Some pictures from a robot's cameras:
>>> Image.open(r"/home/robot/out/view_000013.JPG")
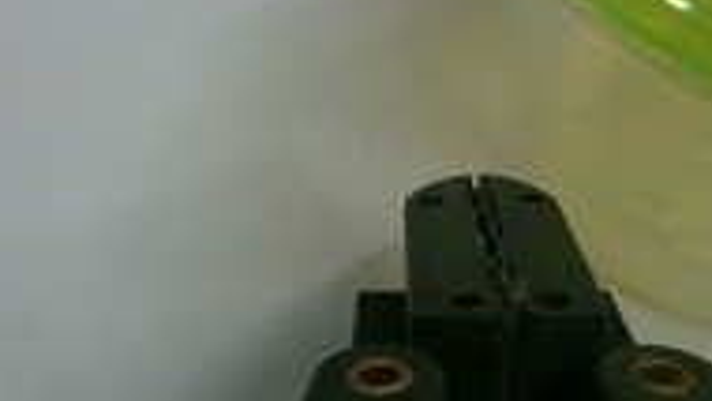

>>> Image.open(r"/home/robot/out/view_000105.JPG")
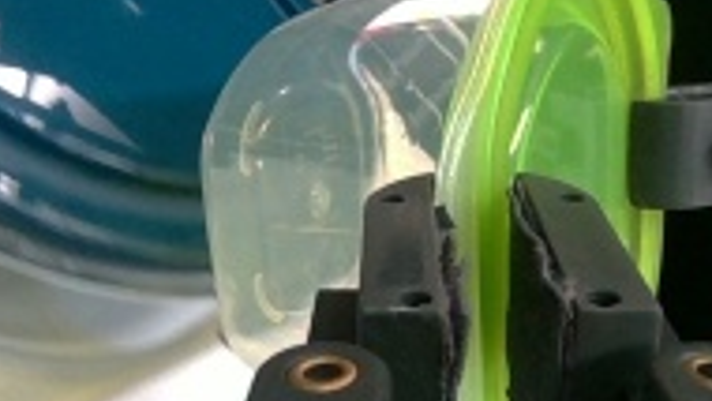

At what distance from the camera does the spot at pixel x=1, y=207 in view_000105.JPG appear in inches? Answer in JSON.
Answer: {"result_in": 6.2}
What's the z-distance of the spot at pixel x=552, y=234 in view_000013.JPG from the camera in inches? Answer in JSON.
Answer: {"result_in": 3.6}
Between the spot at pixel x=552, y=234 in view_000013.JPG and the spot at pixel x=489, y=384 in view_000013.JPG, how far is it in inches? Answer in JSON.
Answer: {"result_in": 0.8}
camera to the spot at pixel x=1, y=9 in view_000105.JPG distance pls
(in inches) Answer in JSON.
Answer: {"result_in": 7.4}
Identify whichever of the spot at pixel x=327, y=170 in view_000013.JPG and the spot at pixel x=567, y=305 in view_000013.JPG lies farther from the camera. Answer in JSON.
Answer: {"result": "spot at pixel x=327, y=170 in view_000013.JPG"}
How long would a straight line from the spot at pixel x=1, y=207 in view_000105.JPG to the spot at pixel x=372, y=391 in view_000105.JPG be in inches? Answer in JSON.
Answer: {"result_in": 4.5}
